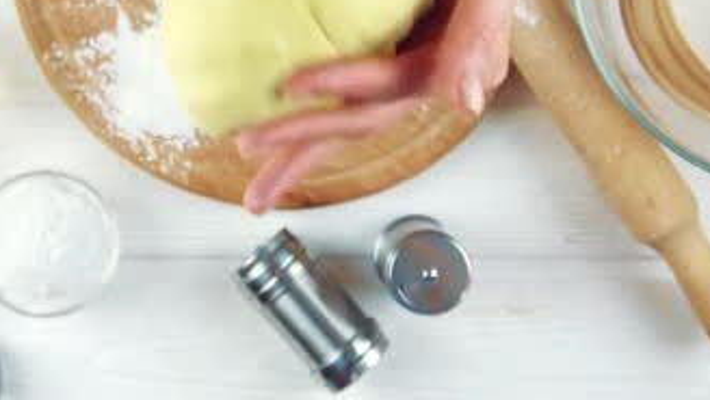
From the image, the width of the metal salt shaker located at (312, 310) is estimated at 0.04 m.
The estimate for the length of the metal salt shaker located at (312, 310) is 0.08 m.
